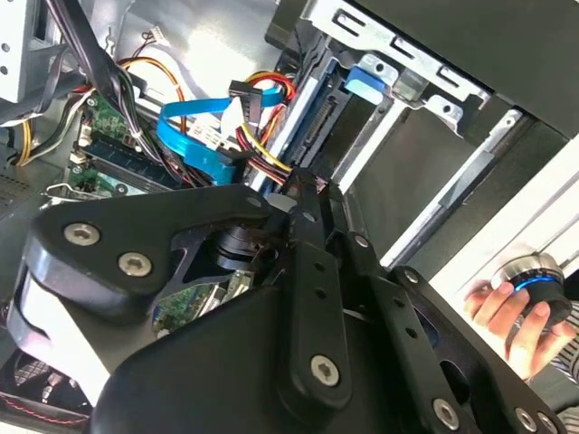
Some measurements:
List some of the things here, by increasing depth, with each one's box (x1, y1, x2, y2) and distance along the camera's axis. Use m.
- metal drive bracket: [301, 0, 490, 103], 0.132 m
- blue ribbon cable: [157, 89, 284, 185], 0.143 m
- metal drive bracket: [356, 53, 481, 137], 0.160 m
- multicolored wire bundle: [236, 72, 297, 185], 0.168 m
- black cable bundle: [46, 0, 207, 186], 0.225 m
- green circuit board: [88, 94, 134, 147], 0.313 m
- multicolored wire bundle: [14, 120, 33, 166], 0.316 m
- green circuit board: [68, 168, 115, 197], 0.341 m
- green circuit board: [153, 285, 213, 332], 0.440 m

